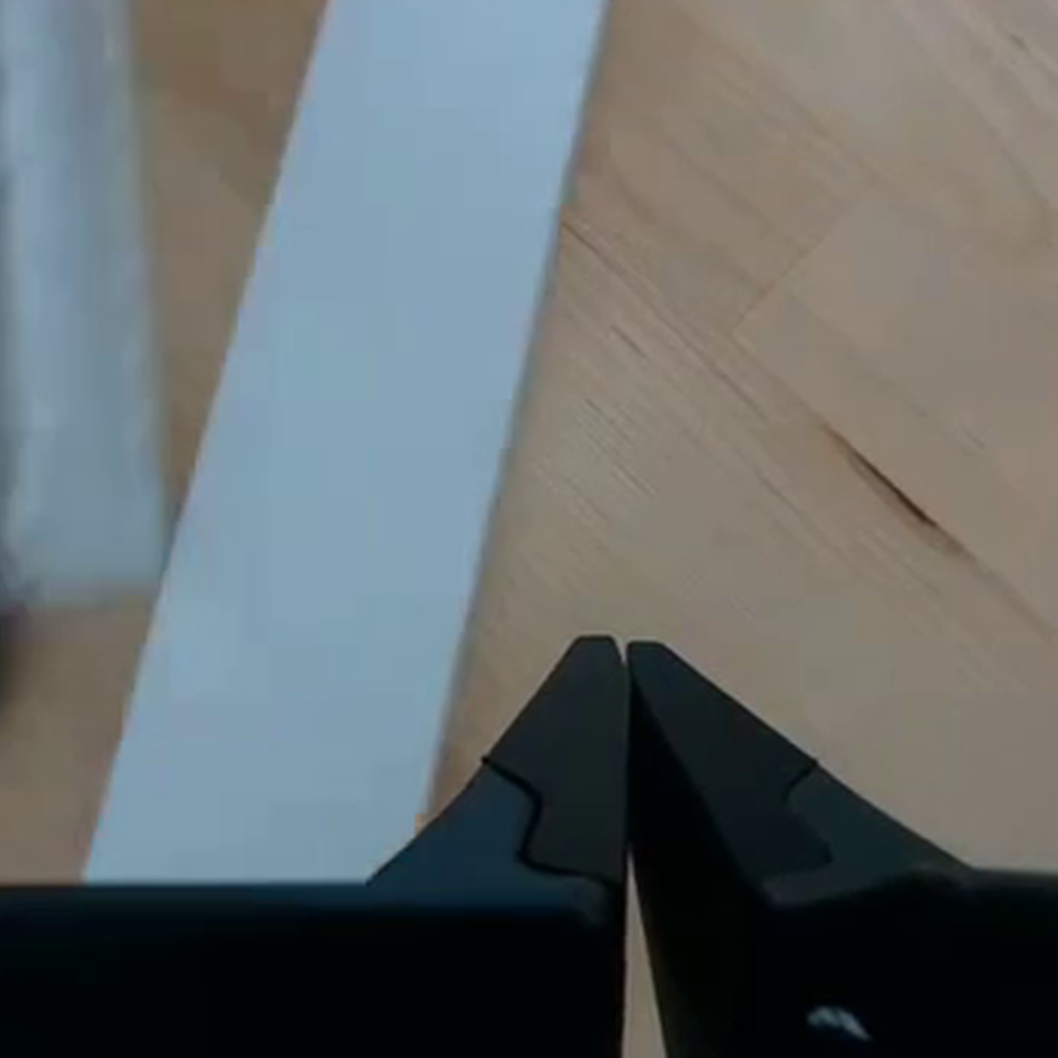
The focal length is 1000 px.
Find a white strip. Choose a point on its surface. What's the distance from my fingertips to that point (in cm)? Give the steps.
Where the fingertips would meet: pixel (613, 681), depth ≈ 10.9 cm
White strip: pixel (434, 22), depth ≈ 18.6 cm
Forward = object depth - fingertip depth = 18.6 - 10.9 = 7.7 cm
Right of the fingertips ≈ -2.6 cm
Down from the fingertips ≈ -11.0 cm
Straight-line distance = √(forward² + right² + down²) = √(7.7² + (-2.6)² + (-11.0)²) = 13.7 cm
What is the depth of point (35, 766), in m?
0.16
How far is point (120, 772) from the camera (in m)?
0.16
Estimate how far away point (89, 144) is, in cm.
18.5
